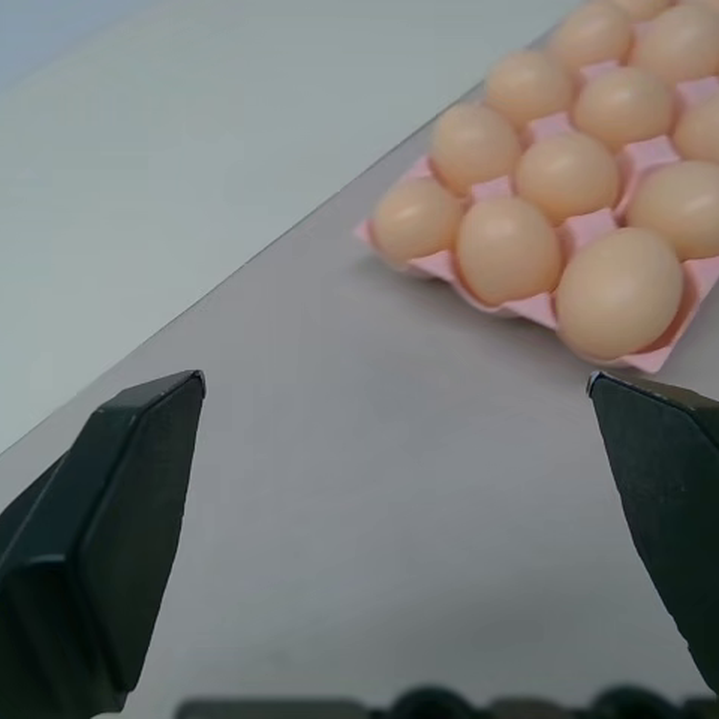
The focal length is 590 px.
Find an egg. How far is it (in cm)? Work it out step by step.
Location: (620, 285)
Endpoints: (559, 325), (679, 265)
Apparent size = √((679 − 559)² + (325 − 265)²) = 134 px
Physical size ≈ 4.5 cm
Depth = focal length × physical size / apparent size = 590 × 4.5 / 134 = 19.8 cm
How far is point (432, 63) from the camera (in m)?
0.383
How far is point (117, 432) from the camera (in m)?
0.073
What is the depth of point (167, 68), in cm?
47.9
